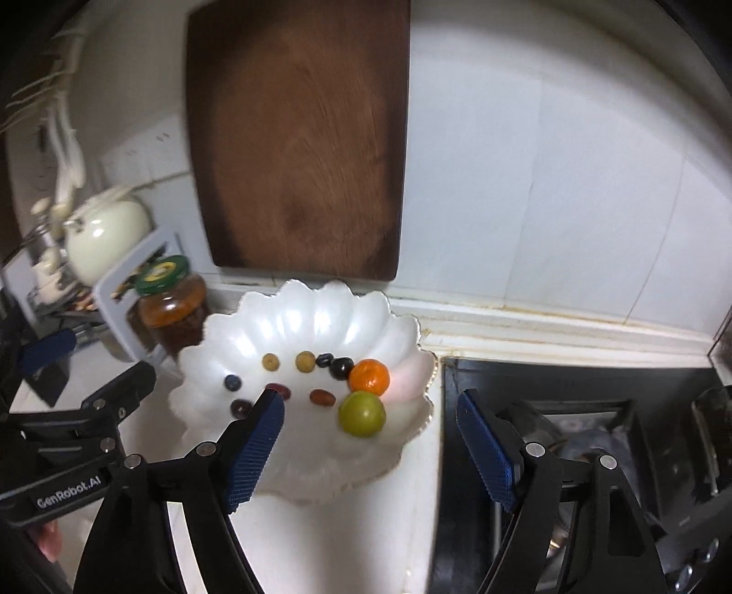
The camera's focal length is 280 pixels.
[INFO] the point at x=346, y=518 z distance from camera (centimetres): 21.2
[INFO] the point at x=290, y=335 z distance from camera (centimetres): 37.0
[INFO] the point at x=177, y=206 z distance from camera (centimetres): 34.2
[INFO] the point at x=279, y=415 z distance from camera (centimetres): 10.5
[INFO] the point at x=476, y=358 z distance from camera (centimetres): 35.5
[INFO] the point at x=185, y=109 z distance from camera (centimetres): 23.7
